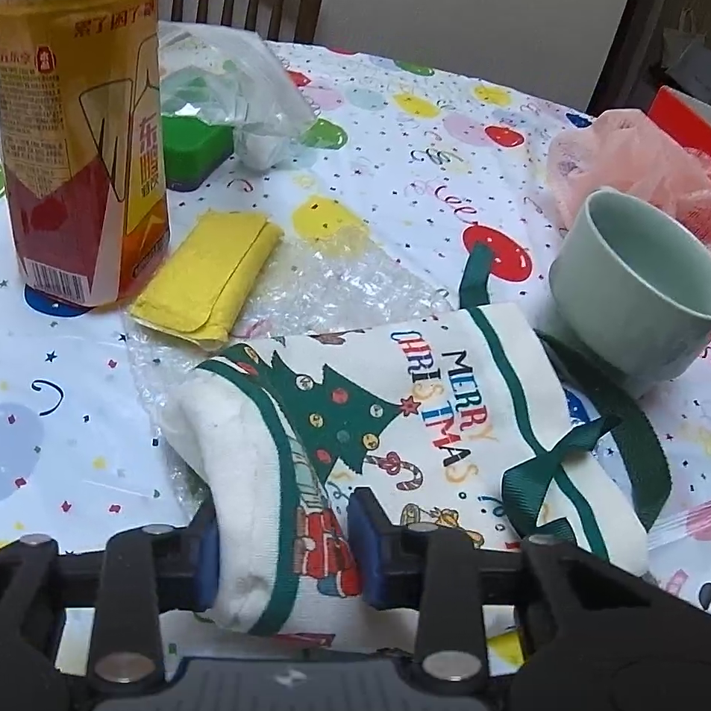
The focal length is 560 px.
the yellow cloth width estimate (mm)	39
the yellow cloth depth estimate (mm)	230
the green ceramic cup range from camera (mm)	193
